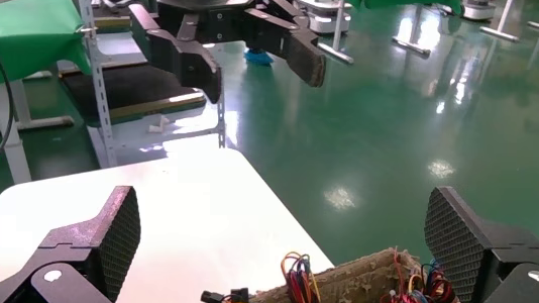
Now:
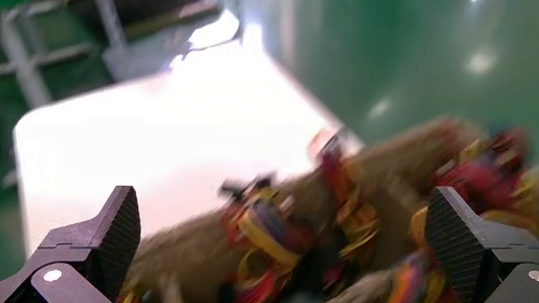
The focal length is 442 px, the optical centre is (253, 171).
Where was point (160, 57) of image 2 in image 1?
[143, 141]
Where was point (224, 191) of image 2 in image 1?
[203, 300]
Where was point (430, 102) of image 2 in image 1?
[391, 207]
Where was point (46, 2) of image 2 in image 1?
[40, 72]
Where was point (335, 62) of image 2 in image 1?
[307, 159]
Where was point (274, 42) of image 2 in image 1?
[250, 138]
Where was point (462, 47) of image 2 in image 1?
[422, 159]
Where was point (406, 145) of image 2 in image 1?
[360, 270]
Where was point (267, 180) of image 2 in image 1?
[242, 293]
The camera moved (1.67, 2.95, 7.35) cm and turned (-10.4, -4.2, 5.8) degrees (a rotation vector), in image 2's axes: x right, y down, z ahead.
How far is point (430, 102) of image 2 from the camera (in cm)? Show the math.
In image 1: (391, 207)
Lens distortion: small
With the camera's turn undone = (391, 207) rotated by (10.4, 4.2, -5.8) degrees = (427, 110)
Parallax in y = 110 - 102 = 8 px, too small to triangulate
Depth by eye: about 188.7 cm
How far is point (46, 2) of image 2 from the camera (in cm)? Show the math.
In image 1: (40, 72)
Lens distortion: small
With the camera's turn undone = (40, 72) rotated by (10.4, 4.2, -5.8) degrees = (55, 10)
Parallax in x = 55 - 46 = 9 px, too small to triangulate
Depth by eye: about 324.3 cm
